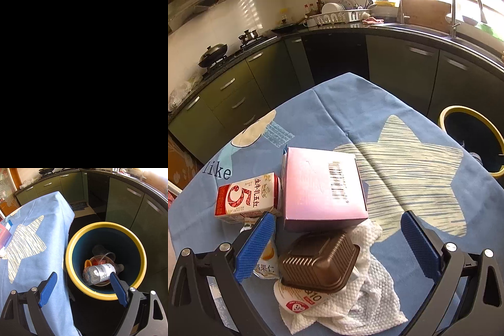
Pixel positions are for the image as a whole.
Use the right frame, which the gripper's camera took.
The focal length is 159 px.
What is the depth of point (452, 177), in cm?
19.0
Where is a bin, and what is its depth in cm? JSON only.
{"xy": [444, 114], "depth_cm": 31.7}
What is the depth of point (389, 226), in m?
0.18
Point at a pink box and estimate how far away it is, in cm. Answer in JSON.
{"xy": [324, 186], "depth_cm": 14.8}
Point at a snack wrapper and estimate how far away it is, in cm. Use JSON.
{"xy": [267, 261], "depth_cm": 15.5}
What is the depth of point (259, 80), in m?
1.14
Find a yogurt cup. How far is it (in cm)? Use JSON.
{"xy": [295, 300], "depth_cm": 10.9}
